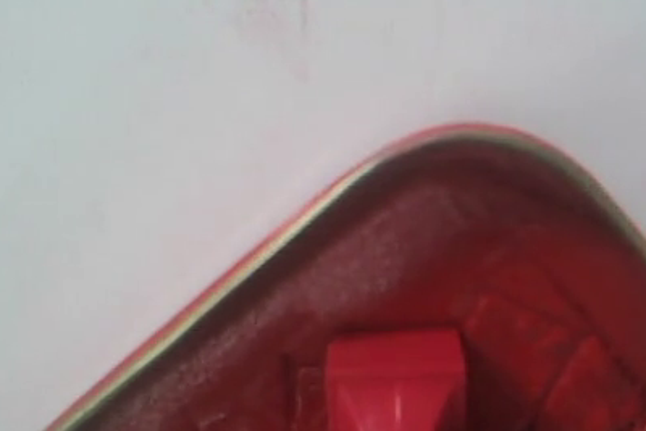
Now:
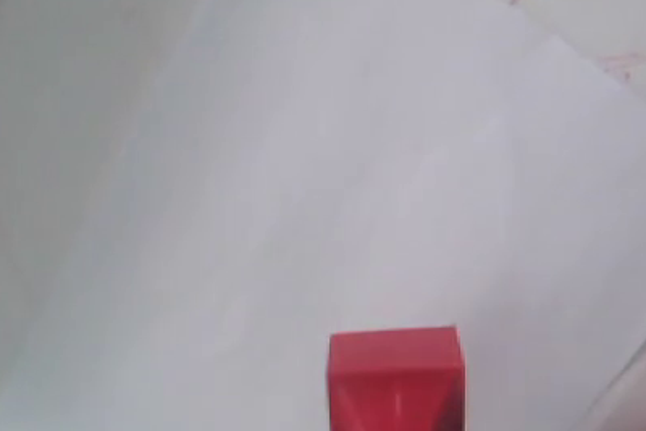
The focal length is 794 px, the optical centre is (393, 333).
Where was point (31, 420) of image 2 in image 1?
out of view
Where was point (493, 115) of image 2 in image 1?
out of view
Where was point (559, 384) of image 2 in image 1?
out of view
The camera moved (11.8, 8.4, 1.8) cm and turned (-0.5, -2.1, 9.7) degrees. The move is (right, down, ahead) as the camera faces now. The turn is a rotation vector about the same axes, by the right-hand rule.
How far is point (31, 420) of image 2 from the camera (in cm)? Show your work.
Same point in image 1: out of view, so can't triangulate
Depth by eye ≈ 16.7 cm
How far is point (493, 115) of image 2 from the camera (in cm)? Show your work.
Same point in image 1: out of view, so can't triangulate
Depth by eye ≈ 15.7 cm
